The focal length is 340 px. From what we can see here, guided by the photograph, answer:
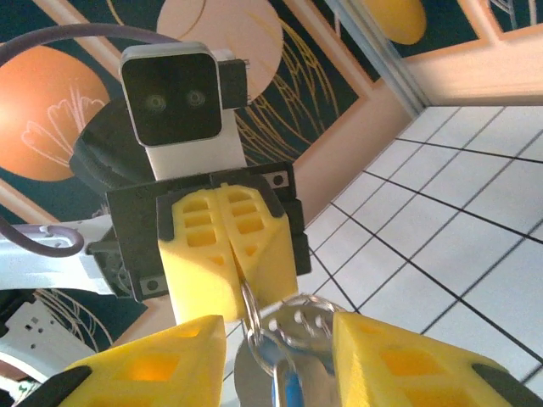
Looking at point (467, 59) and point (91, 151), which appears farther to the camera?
point (467, 59)

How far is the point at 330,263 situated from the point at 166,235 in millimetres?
500

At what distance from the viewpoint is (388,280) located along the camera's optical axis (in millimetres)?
471

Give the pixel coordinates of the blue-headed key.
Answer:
[293, 394]

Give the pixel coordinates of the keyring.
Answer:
(253, 304)

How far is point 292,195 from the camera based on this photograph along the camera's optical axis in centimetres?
20.0

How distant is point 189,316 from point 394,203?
523mm

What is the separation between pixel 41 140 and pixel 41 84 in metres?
0.107

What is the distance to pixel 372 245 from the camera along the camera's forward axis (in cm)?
54.6

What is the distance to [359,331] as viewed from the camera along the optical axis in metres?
0.076

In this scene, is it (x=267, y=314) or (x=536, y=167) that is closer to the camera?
(x=267, y=314)

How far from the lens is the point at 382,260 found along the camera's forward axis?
506 mm

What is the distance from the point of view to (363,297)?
0.481 meters

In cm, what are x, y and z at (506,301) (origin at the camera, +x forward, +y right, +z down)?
(33.4, 23.7, 9.5)

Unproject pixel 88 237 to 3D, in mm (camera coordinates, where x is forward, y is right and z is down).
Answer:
(305, -167, 28)

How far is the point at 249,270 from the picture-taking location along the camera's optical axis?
0.359ft

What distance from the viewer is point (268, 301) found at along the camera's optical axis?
115mm

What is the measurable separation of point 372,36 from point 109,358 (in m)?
0.790
